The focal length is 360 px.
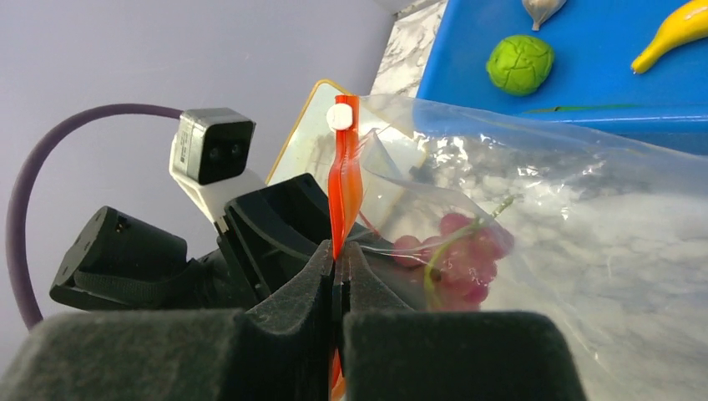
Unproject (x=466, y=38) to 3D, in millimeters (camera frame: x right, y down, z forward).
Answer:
(132, -198, 432)

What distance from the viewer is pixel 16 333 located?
0.574m

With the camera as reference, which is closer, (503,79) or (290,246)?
(290,246)

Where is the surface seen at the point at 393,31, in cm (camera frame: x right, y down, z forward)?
(8.0, -37.3, 78.3)

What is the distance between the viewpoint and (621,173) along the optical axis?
33.9 cm

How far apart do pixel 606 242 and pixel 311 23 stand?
2.174ft

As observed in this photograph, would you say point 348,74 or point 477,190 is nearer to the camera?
point 477,190

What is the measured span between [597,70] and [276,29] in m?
0.564

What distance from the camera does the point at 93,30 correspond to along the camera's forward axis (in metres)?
0.567

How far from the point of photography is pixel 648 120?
0.727 ft

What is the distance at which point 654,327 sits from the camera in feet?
0.943

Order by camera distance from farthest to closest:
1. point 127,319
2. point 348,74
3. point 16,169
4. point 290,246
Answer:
point 348,74 > point 16,169 > point 290,246 > point 127,319

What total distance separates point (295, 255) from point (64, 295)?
16.0cm

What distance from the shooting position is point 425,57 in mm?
657

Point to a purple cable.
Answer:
(126, 109)

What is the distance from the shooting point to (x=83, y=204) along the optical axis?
1.942 feet

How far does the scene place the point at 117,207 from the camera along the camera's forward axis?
0.616 meters

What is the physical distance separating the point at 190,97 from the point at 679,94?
2.233 feet
